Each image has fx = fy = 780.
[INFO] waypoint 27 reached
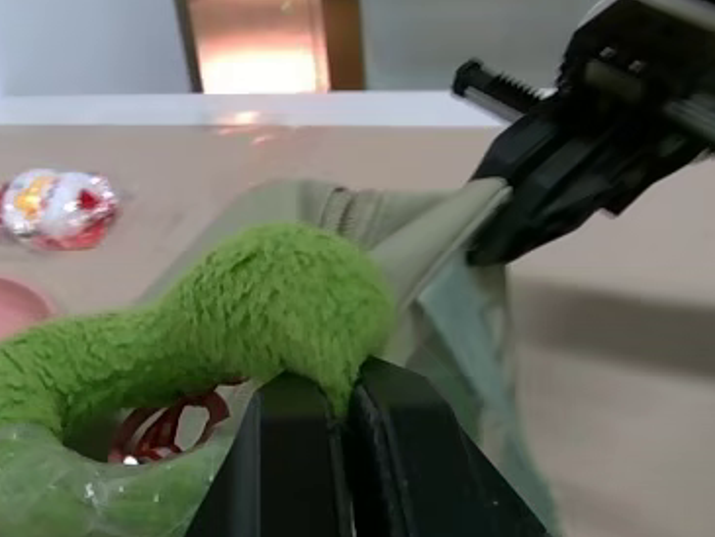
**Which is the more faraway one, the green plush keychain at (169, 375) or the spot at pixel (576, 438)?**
the spot at pixel (576, 438)

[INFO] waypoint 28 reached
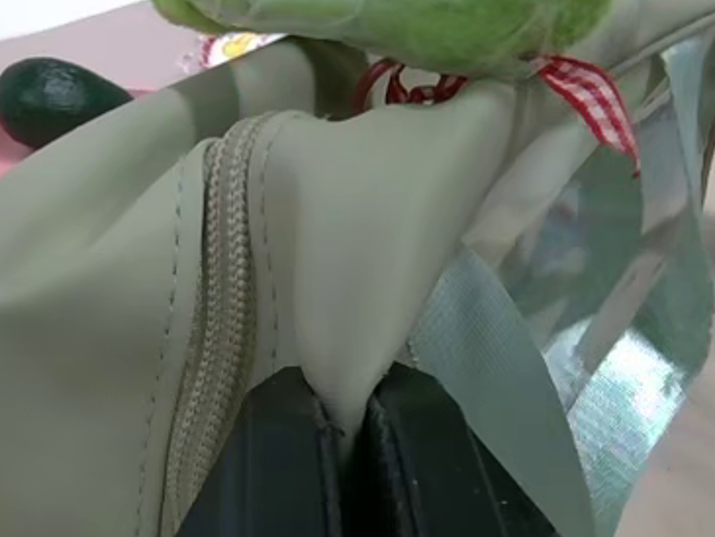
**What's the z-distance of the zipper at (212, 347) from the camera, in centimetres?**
10.5 centimeters

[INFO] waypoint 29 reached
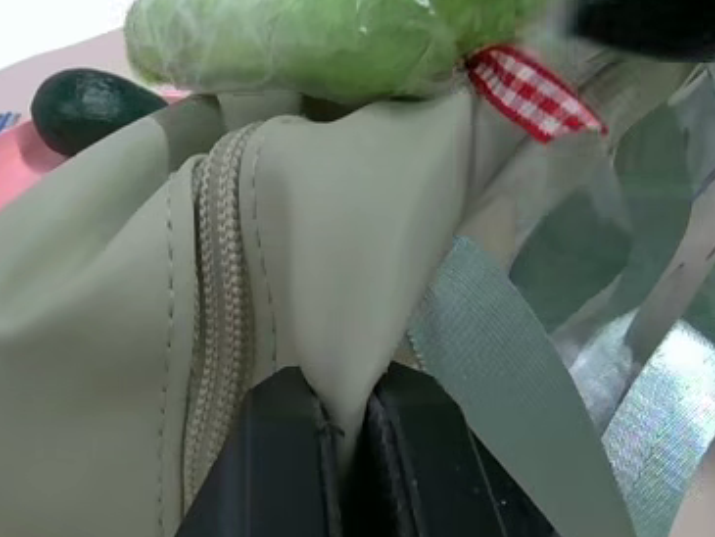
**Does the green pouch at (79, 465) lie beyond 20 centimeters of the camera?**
nope

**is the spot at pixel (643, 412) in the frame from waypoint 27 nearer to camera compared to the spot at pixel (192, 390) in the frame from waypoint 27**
nope

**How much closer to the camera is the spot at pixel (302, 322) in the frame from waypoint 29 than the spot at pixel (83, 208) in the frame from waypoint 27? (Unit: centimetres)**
43.5 centimeters

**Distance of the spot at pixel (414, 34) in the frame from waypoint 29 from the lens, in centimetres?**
11.5 centimeters

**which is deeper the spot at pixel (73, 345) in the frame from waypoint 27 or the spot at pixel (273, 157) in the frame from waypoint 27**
the spot at pixel (273, 157) in the frame from waypoint 27

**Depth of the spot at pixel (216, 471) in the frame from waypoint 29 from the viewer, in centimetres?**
6.9 centimeters

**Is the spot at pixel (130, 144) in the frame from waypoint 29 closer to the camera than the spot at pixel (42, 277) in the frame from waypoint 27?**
yep

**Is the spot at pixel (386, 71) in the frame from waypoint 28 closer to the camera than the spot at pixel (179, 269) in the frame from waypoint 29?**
nope

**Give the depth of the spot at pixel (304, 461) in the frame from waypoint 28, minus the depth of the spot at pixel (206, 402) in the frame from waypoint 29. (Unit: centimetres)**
-3.9 centimeters

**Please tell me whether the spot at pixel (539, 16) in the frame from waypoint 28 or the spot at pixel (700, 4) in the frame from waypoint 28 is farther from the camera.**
the spot at pixel (700, 4) in the frame from waypoint 28

